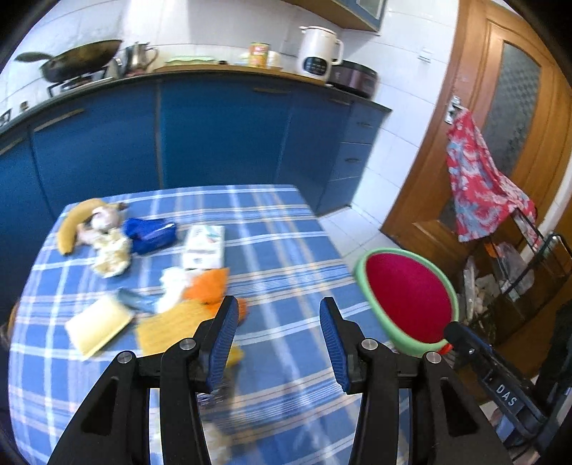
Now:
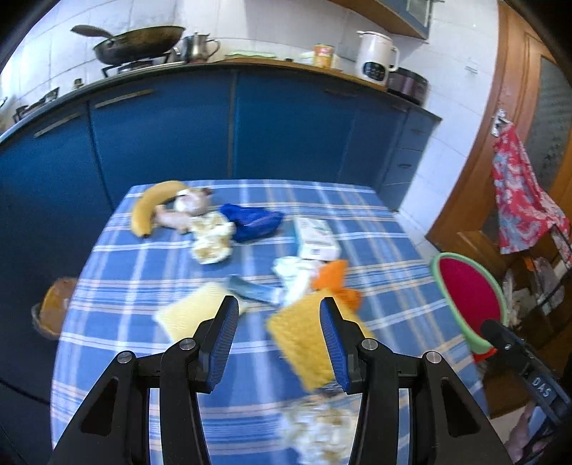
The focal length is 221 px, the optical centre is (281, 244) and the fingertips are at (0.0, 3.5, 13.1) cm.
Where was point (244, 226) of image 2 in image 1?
[141, 240]
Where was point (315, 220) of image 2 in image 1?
[214, 226]
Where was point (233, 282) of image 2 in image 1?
[123, 294]
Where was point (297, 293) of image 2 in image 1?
[169, 304]
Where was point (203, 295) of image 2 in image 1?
[98, 307]
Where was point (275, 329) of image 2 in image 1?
[142, 340]
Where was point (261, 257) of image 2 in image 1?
[157, 268]
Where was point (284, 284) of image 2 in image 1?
[164, 295]
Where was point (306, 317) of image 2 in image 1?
[166, 328]
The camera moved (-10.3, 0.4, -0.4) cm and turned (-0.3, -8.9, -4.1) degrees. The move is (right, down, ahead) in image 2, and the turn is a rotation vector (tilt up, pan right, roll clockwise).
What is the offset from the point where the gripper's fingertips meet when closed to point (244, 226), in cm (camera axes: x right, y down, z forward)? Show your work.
Match in image 1: (141, 240)
Lens distortion: too large to triangulate
Estimated depth ≈ 29.8 cm
Right of the camera = (x - centre x) * depth / focal length = (244 - 281) * 29.8 / 221 = -5.0 cm
Down from the camera = (y - centre y) * depth / focal length = (226 - 244) * 29.8 / 221 = -2.4 cm
Offset = (right, down, depth) - fingertips = (-5.0, -2.4, 29.8) - (0.0, 3.5, 13.1) = (-5.0, -5.9, 16.7) cm
If I closed now, would that point be between the fingertips? no
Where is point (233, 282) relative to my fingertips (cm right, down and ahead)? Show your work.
Match in image 1: (123, 294)
Lens distortion: too large to triangulate
Estimated depth ≈ 23.5 cm
Right of the camera = (x - centre x) * depth / focal length = (233 - 281) * 23.5 / 221 = -5.1 cm
Down from the camera = (y - centre y) * depth / focal length = (282 - 244) * 23.5 / 221 = 4.0 cm
Offset = (right, down, depth) - fingertips = (-5.1, 4.0, 23.5) - (0.0, 3.5, 13.1) = (-5.1, 0.5, 10.4) cm
If I closed now, would that point be between the fingertips? no
